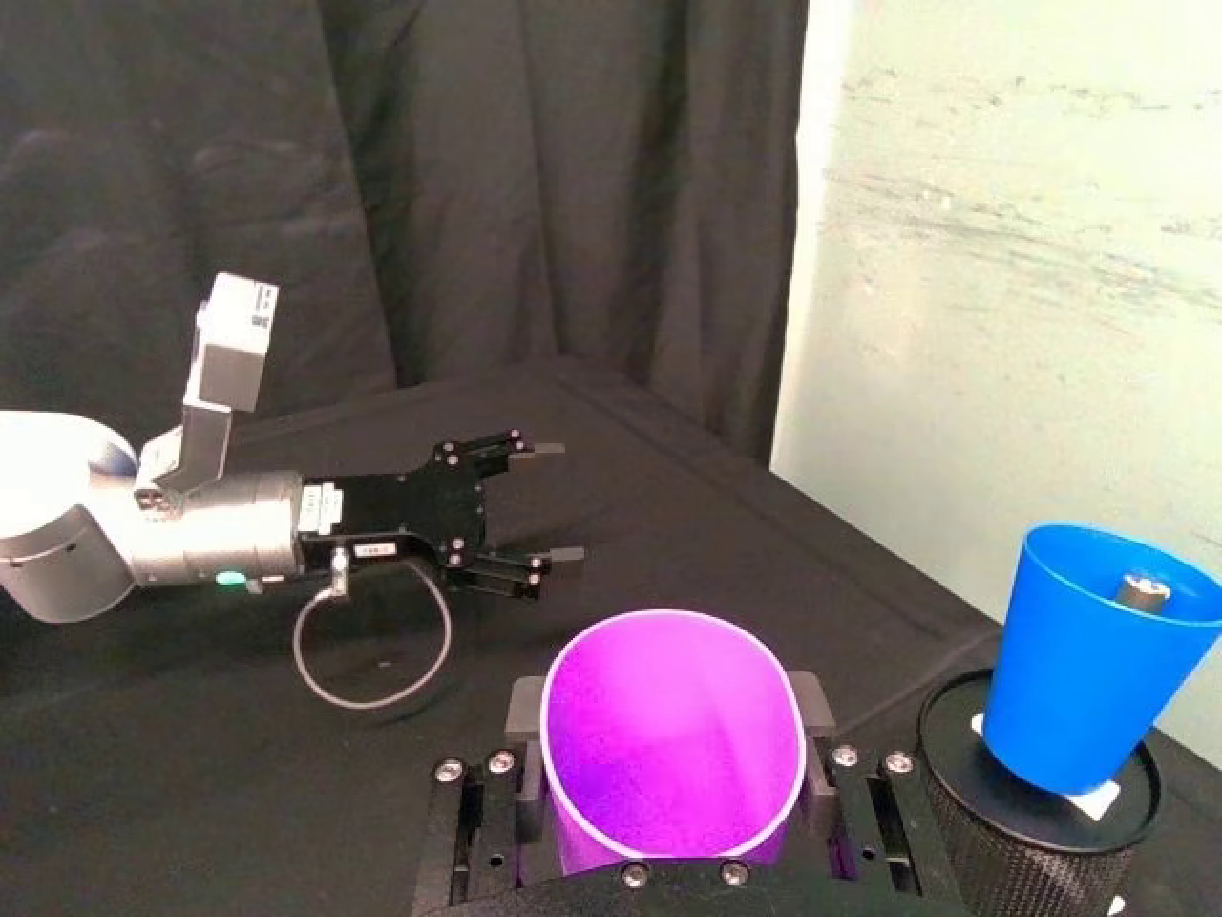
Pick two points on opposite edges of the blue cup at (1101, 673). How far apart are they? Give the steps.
Physical size ≈ 9.2 cm
Edge pixels: (1075, 792), (1132, 541)
Apparent size = √((1132 - 1075)² + (792 - 541)²) = 257 px
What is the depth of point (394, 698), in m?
0.420
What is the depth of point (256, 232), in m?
0.709
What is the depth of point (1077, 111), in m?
0.631
